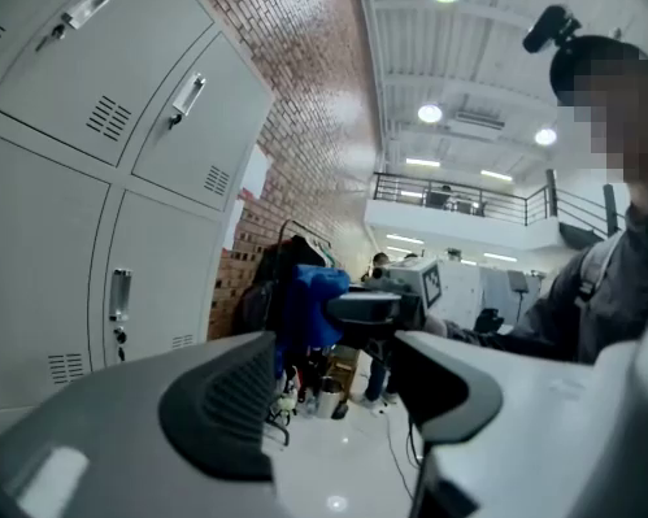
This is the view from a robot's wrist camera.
* **the cloth at [312, 303]/the spot at [226, 242] farther from lens:** spot at [226, 242]
* **the spot at [440, 229] depth from viewpoint (mm):** 4299
* **the spot at [169, 261]-the spot at [421, 309] closer to camera:** spot at [421, 309]
* **estimated depth of the spot at [249, 172] (mm):** 1129
* **nearest pick (the spot at [164, 212], the spot at [378, 70]):** spot at [164, 212]
